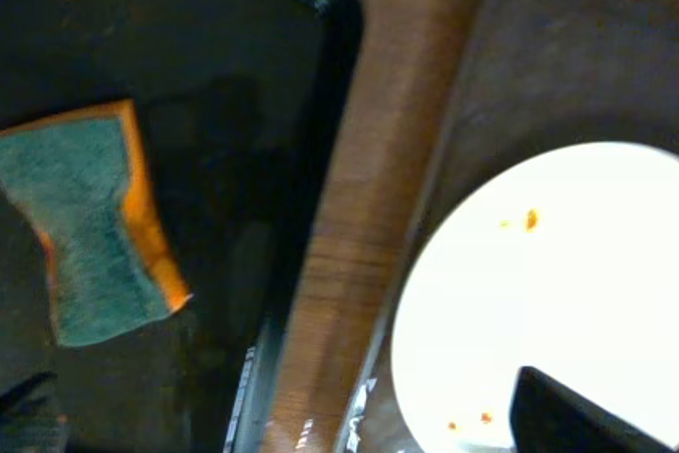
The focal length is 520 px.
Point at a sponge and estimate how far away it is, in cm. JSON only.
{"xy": [66, 159], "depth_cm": 20.1}
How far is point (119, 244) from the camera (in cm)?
21.6
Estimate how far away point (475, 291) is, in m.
0.266
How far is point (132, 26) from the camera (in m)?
0.222
